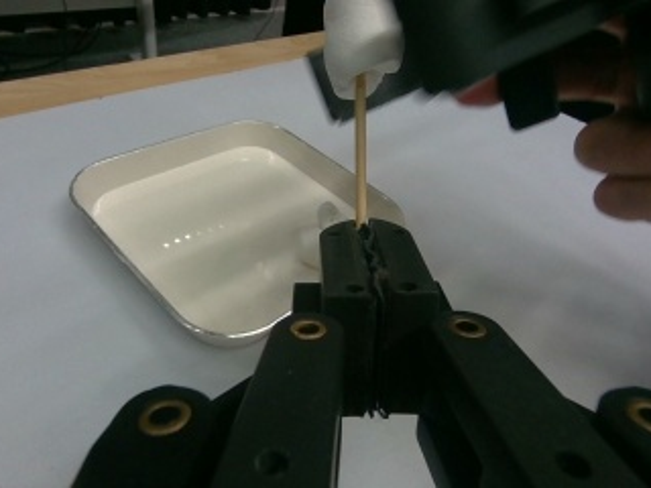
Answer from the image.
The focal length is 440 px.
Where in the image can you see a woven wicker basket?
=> No woven wicker basket visible.
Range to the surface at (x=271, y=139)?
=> Approx. 32.3 cm.
